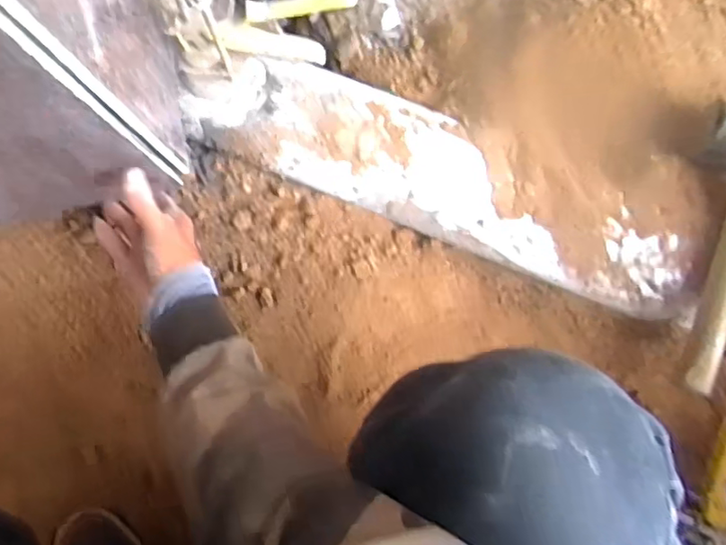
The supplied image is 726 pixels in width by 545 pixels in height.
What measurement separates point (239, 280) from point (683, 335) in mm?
462

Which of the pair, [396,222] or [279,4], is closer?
[279,4]

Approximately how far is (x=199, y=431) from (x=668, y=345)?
513 mm

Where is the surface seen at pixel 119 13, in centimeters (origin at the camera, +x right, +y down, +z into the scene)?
(-17.5, -18.6, 40.1)

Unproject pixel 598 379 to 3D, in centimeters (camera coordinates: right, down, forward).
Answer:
(11.4, 5.3, 34.2)

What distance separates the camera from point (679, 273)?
694 millimetres

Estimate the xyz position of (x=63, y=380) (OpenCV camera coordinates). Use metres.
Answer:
(-0.357, 0.130, 0.666)

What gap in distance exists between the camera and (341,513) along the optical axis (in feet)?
1.184

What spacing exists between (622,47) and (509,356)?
0.478 m

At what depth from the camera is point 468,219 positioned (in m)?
0.667

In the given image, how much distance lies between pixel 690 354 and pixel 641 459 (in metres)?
0.420

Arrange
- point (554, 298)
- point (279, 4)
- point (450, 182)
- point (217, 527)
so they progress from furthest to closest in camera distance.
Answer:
point (554, 298), point (450, 182), point (279, 4), point (217, 527)

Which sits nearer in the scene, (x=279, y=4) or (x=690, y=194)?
(x=279, y=4)

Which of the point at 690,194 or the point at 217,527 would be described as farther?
the point at 690,194

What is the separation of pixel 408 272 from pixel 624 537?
1.386ft

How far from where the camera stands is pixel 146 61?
0.475 m

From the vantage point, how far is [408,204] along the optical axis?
0.661m

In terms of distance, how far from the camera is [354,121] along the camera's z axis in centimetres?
64.4

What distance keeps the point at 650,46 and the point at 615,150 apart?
4.73 inches

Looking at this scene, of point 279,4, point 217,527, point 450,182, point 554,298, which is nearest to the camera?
point 217,527

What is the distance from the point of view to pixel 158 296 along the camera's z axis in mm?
509

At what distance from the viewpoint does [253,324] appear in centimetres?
69.3

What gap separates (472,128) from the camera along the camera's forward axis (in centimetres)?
68.2
